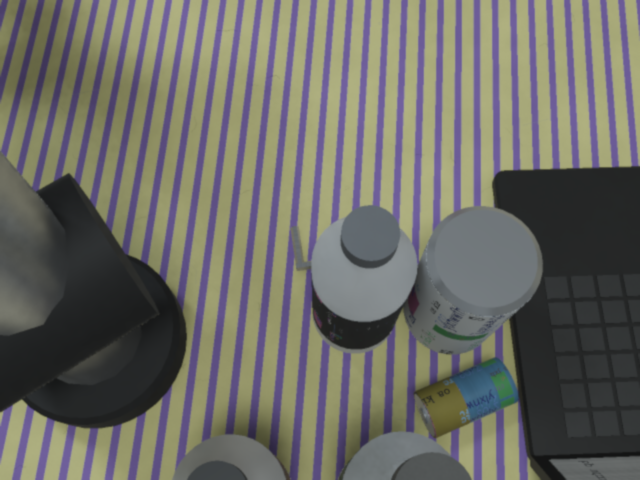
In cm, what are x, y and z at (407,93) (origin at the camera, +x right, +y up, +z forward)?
(7.1, 11.8, 57.7)

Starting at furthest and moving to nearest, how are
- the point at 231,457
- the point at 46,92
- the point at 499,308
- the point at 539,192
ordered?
the point at 46,92 > the point at 539,192 > the point at 499,308 > the point at 231,457

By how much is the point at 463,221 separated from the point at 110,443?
279 millimetres

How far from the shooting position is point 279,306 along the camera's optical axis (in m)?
0.517

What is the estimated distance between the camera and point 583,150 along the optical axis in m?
0.561

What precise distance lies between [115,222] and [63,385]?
13.2cm

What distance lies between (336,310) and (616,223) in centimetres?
24.7

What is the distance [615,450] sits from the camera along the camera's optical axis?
0.473 metres

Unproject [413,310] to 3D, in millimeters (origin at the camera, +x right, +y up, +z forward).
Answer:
(62, -47, 473)

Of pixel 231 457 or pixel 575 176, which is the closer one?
pixel 231 457

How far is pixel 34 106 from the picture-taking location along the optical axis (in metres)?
0.572

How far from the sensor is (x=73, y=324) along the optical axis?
13.79 inches

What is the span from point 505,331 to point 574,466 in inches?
4.04

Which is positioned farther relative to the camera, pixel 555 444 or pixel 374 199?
pixel 374 199

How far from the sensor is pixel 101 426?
475 millimetres

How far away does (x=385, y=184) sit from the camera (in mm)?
550

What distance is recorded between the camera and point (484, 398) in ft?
1.524
